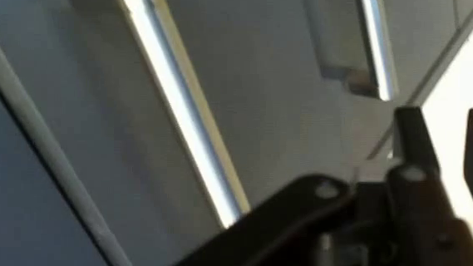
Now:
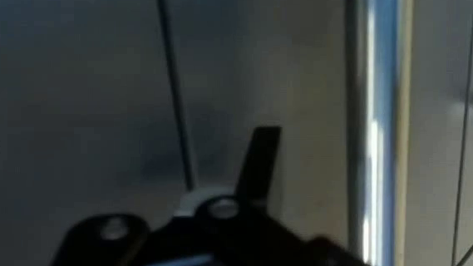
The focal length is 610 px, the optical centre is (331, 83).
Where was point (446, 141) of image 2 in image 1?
[301, 120]
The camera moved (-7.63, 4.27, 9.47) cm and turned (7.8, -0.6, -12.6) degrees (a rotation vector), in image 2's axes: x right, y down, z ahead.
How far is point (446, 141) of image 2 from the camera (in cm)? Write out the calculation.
In image 1: (301, 120)
Lens distortion: small
Without the rotation = (301, 120) rotated by (-7.8, 0.6, 12.6) degrees = (290, 197)
Disparity in x = 290 - 446 = -156 px
Pixels from centre = 290 - 331 = -41 px
Depth = (focal length * move right - pixels from centre * move ahead) / disparity = (610 * (-7.63) - (-41) * 9.47) / (-156) = (-4654.3 - (-388.27)) / (-156) = -4266.03 / (-156) = 27.3 cm
